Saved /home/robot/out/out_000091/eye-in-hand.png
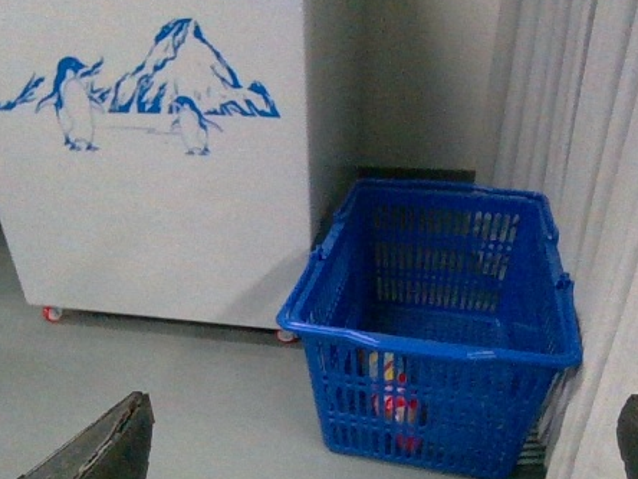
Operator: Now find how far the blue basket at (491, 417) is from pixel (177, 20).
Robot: 62 cm
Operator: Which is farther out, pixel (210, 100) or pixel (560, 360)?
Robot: pixel (210, 100)
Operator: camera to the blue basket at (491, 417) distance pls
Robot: 68 cm
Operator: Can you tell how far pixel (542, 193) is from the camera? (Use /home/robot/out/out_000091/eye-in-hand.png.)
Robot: 86 cm
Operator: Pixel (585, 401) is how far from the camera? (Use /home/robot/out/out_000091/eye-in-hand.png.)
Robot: 56 cm
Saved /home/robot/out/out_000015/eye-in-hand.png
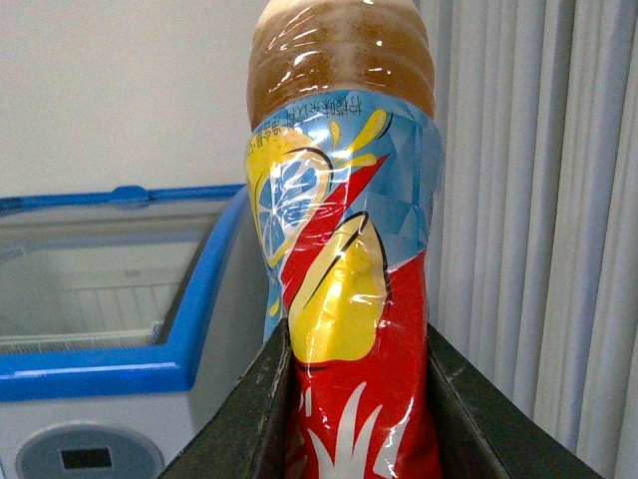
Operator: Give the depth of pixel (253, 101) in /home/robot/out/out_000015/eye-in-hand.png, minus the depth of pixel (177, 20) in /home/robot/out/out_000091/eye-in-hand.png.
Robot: -63 cm
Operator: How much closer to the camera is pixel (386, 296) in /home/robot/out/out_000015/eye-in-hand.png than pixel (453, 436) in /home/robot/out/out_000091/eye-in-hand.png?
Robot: 63 cm
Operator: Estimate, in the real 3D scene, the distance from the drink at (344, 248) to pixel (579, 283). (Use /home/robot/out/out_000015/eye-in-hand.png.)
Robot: 41 cm
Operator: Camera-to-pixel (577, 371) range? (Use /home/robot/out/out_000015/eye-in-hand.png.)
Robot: 41 cm
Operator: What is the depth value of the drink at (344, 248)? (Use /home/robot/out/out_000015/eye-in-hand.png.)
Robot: 8 cm
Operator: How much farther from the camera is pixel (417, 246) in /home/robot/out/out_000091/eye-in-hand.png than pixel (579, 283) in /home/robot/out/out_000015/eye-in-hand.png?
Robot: 62 cm
